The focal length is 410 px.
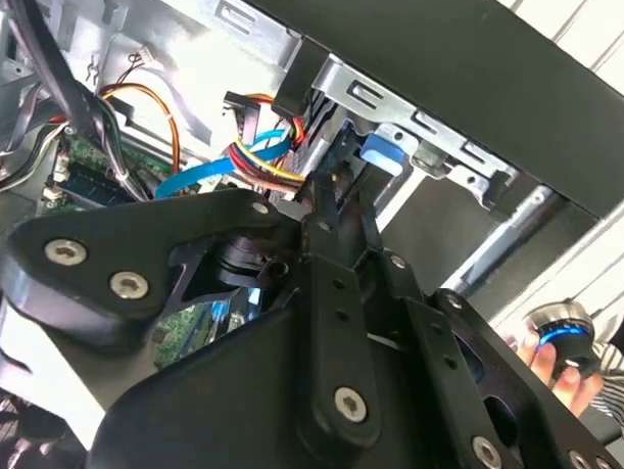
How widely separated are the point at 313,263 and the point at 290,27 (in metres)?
0.073

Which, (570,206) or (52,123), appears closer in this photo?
(570,206)

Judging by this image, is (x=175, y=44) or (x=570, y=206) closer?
(x=570, y=206)

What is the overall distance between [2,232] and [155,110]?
151mm

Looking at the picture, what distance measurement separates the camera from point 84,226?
7.5cm

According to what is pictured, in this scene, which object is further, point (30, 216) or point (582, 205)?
point (30, 216)

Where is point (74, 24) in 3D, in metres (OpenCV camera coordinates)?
(-0.132, -0.117, 0.220)

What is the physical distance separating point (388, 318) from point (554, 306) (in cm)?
38.3

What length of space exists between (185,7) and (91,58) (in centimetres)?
14.6

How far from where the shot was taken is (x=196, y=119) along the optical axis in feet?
1.009

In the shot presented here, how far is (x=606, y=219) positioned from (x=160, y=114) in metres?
0.282

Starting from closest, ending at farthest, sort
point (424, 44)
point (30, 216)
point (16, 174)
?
point (424, 44) → point (16, 174) → point (30, 216)

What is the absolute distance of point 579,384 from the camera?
0.408m

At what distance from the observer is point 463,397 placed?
7.6 centimetres

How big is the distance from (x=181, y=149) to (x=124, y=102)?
0.171 ft

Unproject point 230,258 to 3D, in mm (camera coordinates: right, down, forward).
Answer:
(-21, 6, 106)

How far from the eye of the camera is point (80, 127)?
20.2 cm

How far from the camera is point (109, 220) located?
0.259 feet

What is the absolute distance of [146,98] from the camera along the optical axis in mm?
294

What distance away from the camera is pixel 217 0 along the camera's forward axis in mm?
117

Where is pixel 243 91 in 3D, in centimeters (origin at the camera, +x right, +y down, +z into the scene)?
(-5.0, -10.5, 29.6)

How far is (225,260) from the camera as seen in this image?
4.15 inches

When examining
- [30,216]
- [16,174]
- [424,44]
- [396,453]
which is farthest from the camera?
[30,216]
